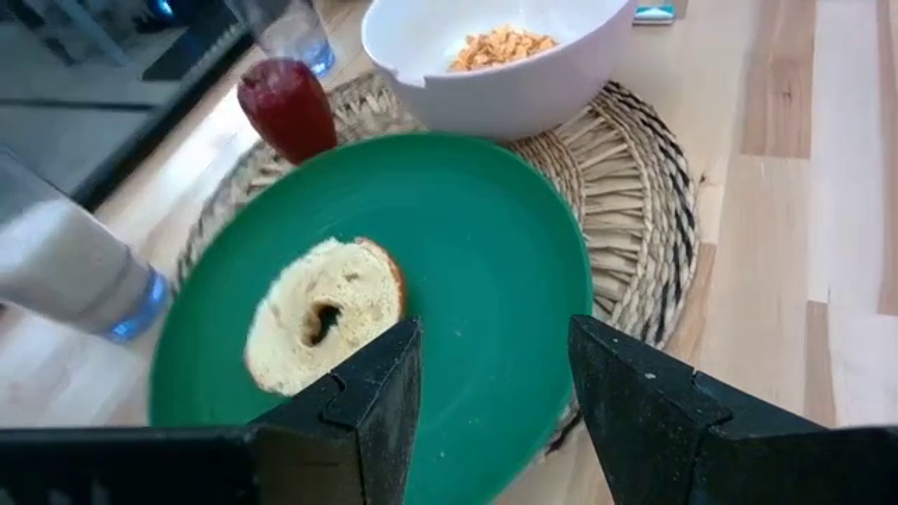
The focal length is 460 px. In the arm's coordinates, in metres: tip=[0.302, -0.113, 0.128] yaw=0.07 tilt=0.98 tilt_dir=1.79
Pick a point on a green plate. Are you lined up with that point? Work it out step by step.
Green plate: pixel (463, 253)
Spot straight below the gripper: (532, 440)
Gap right in the image: about -0.034 m
Gap up in the image: about 0.122 m
Image right, in the arm's axes = (cos(yaw), sin(yaw)) = (cos(0.07), sin(0.07)) = (0.998, 0.070)
Image up, in the arm's axes = (-sin(yaw), cos(yaw)) = (-0.070, 0.998)
Move = gap right * image right + gap up * image up = -0.034 * (0.998, 0.070) + 0.122 * (-0.070, 0.998) = (-0.042, 0.119) m
Target = tip + move = (0.302, -0.113) + (-0.042, 0.119) = (0.260, 0.006) m
Length of the move = sqrt((-0.042)^2 + 0.119^2) = 0.126 m
Lined up (within 0.02 m)? 0.126 >= 0.02, so no
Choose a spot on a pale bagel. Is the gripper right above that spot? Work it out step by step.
Pale bagel: pixel (326, 312)
Spot straight below the gripper: (532, 440)
Gap right in the image: about -0.115 m
Gap up in the image: about 0.082 m
Image right, in the arm's axes = (cos(yaw), sin(yaw)) = (cos(0.07), sin(0.07)) = (0.998, 0.070)
Image up, in the arm's axes = (-sin(yaw), cos(yaw)) = (-0.070, 0.998)
Move = gap right * image right + gap up * image up = -0.115 * (0.998, 0.070) + 0.082 * (-0.070, 0.998) = (-0.121, 0.074) m
Target = tip + move = (0.302, -0.113) + (-0.121, 0.074) = (0.181, -0.039) m
Length of the move = sqrt((-0.121)^2 + 0.074^2) = 0.142 m
Lined up (within 0.02 m)? 0.142 >= 0.02, so no
